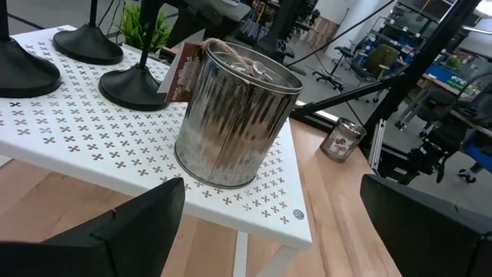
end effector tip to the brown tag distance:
12.1 centimetres.
